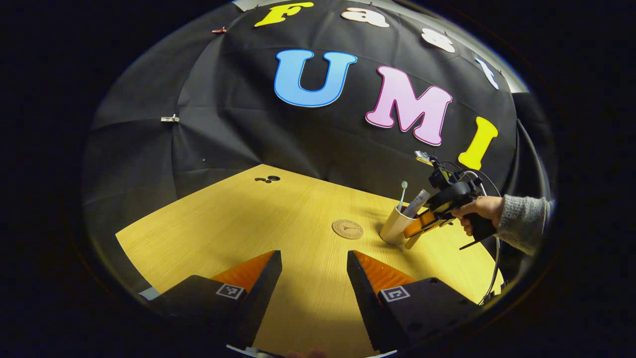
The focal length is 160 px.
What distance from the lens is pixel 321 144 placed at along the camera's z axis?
2.127 ft

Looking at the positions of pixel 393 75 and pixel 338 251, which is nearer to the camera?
pixel 338 251

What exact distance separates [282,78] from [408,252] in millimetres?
816

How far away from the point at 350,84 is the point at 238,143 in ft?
1.890

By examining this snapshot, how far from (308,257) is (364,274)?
8.45 inches

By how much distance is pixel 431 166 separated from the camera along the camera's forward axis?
58.7 centimetres

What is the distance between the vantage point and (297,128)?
0.629 metres

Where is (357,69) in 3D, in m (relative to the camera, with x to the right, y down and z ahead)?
(0.159, -0.502, 0.455)

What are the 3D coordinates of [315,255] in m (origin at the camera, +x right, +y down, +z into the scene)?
(-0.004, 0.171, 0.299)

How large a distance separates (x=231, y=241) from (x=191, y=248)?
9.5 cm

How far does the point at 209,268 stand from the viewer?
19.3 cm

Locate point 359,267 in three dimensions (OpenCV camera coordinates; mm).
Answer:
(36, 82, 114)

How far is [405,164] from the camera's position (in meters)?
0.614

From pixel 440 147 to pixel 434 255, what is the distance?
0.520 meters

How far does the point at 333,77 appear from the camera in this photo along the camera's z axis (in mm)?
487

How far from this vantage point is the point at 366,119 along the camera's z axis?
556 mm

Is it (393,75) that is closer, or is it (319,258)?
(319,258)

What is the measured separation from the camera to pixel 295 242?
0.328 meters

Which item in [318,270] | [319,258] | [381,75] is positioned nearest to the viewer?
[318,270]

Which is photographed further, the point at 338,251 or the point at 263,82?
the point at 263,82

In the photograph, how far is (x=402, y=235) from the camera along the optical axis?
0.356m

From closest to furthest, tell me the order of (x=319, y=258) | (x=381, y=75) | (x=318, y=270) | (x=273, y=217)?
(x=318, y=270) → (x=319, y=258) → (x=273, y=217) → (x=381, y=75)

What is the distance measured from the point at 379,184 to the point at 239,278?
687 mm
